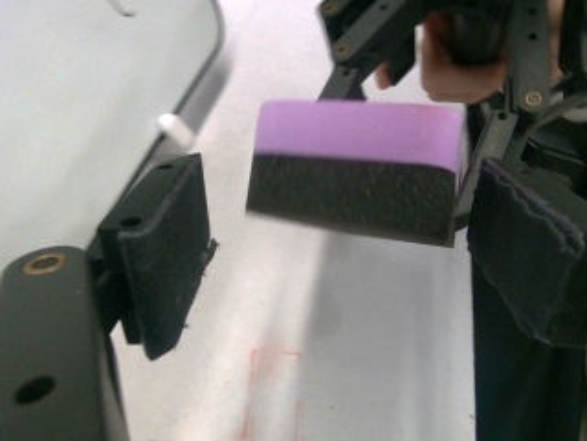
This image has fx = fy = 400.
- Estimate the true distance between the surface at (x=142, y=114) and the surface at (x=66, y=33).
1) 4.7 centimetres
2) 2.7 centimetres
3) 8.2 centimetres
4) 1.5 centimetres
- 1
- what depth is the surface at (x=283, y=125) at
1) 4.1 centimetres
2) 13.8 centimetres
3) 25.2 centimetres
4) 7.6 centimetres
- 2
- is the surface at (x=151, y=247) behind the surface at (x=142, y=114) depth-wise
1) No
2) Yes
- 1
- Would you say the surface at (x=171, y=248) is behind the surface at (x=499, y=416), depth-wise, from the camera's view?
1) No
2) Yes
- 1
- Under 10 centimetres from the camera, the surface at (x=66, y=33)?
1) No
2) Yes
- 1
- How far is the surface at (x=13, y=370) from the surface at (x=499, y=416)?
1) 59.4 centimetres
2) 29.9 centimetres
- 2
